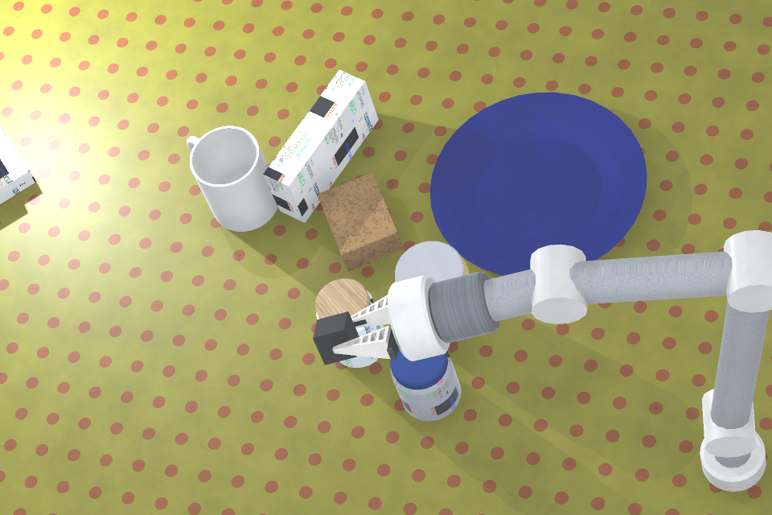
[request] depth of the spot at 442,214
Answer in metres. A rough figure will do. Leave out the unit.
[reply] 2.6
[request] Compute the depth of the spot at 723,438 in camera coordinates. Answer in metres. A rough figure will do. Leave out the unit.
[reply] 2.2
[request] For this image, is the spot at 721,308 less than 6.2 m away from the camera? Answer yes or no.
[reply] Yes
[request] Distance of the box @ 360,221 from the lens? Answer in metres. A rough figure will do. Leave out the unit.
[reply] 2.6
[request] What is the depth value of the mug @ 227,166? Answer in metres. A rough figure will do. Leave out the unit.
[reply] 2.7
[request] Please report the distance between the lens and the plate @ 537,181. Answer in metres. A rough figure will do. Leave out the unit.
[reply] 2.6
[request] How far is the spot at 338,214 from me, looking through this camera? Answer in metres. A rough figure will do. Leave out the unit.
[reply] 2.6
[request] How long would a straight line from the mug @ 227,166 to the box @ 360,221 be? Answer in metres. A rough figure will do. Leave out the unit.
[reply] 0.2
